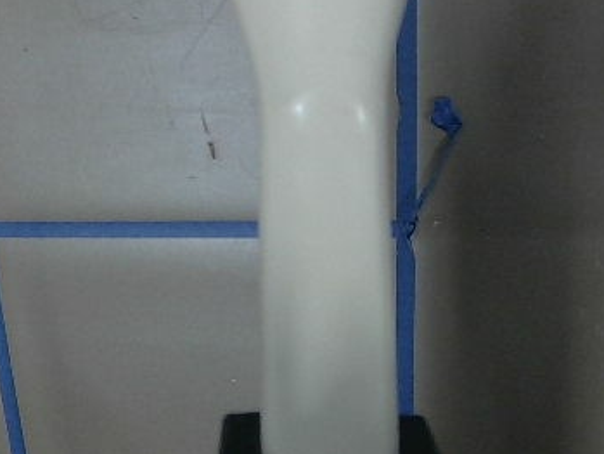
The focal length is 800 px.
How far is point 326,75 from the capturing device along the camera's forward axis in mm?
137

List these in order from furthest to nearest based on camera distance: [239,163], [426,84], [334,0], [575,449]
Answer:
[575,449] > [239,163] > [426,84] > [334,0]

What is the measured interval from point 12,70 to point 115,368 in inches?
7.15

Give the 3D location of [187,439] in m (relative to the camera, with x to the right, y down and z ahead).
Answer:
(-0.069, 0.127, 0.489)

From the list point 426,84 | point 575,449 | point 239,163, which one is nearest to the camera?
point 426,84

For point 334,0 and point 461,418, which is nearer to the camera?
point 334,0

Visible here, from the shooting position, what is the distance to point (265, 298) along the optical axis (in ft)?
0.47

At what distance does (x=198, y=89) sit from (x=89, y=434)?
228 mm

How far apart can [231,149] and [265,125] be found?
0.919 ft

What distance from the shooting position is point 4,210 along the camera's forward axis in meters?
0.45

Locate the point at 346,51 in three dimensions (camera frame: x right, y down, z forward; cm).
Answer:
(0.8, -3.0, 13.7)

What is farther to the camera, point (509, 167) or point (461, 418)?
point (461, 418)

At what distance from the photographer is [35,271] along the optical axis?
460 mm

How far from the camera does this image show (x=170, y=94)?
1.359ft

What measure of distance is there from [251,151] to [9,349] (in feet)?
0.64

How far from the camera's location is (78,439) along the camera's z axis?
49.8 centimetres

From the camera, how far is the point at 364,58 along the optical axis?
13.8 centimetres

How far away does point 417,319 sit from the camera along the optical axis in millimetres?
444

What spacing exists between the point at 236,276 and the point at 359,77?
0.32 metres

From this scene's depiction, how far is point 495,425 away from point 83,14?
317 mm

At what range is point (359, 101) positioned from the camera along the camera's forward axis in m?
0.14

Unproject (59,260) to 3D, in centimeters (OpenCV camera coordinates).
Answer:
(-13.8, 1.9, 45.6)

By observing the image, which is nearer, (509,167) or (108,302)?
(509,167)
